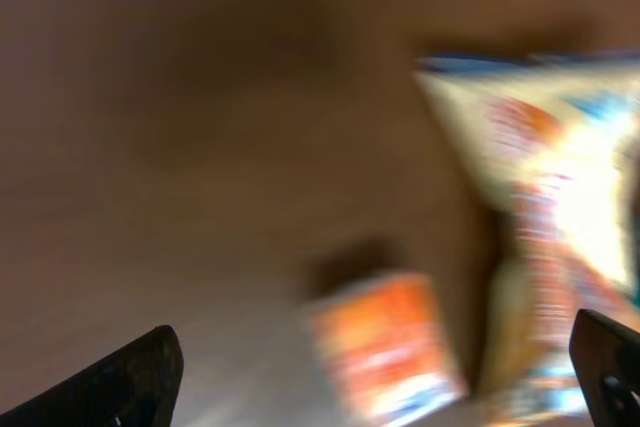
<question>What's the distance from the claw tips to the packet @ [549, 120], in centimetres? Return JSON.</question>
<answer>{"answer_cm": 18.3}</answer>
